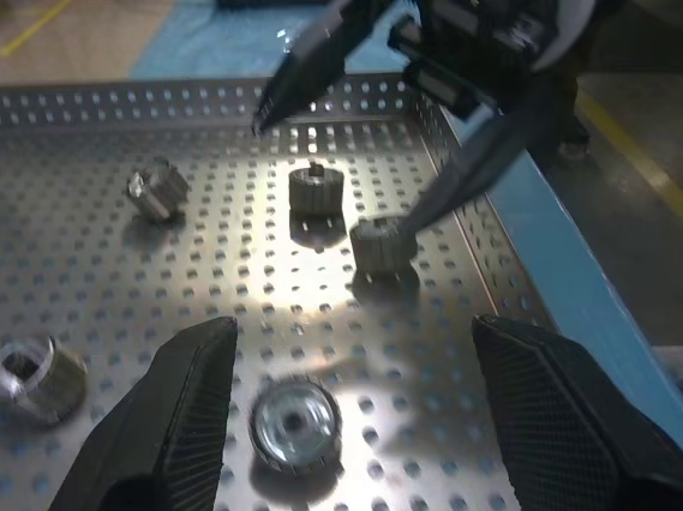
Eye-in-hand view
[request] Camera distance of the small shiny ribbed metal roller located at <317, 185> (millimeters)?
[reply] 285 millimeters.
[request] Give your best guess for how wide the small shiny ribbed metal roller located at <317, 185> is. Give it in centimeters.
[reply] 3.3 centimeters.
